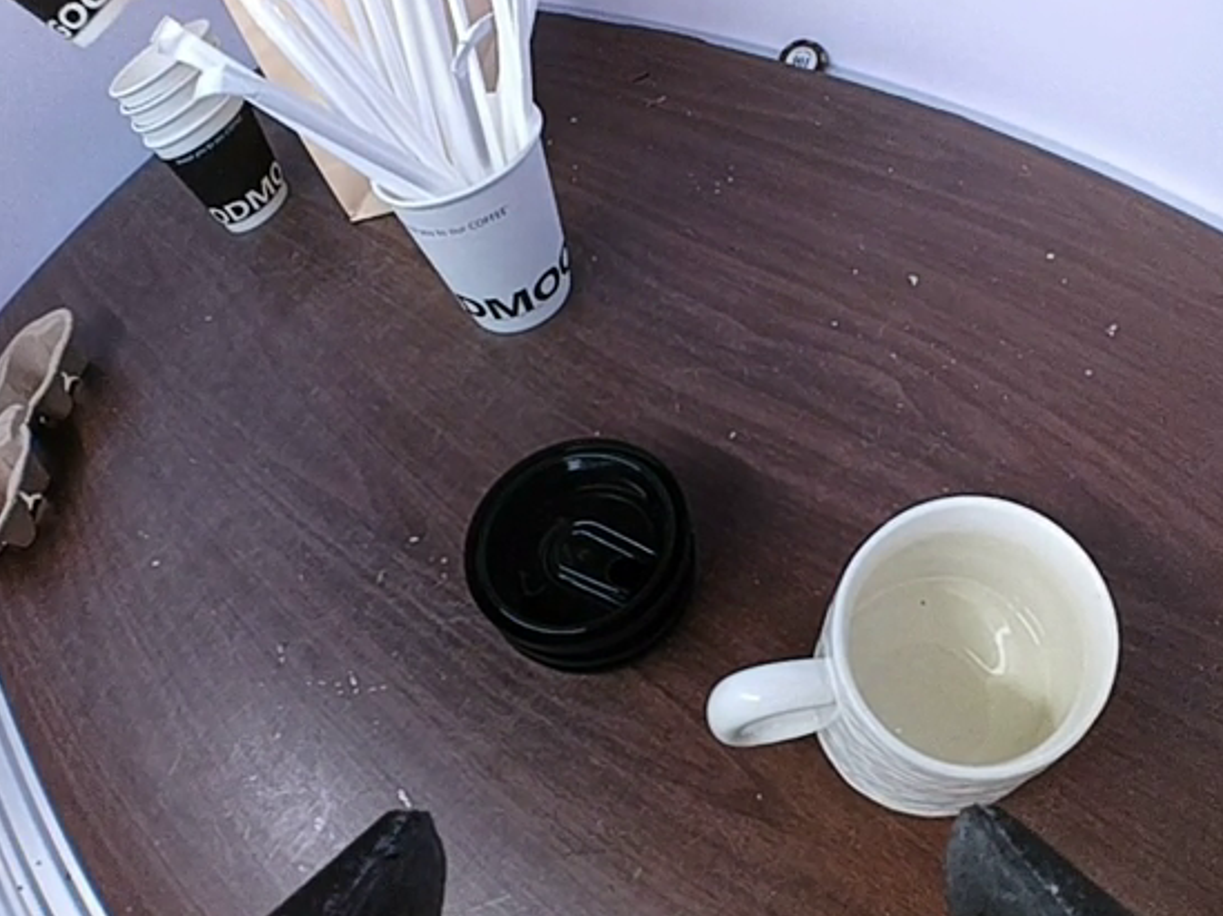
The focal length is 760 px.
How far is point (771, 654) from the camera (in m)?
0.300
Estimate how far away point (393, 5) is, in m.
0.300
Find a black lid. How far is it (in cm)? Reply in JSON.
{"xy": [578, 560], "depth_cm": 29.2}
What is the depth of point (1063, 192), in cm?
41.0
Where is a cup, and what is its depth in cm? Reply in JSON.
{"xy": [961, 671], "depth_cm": 27.6}
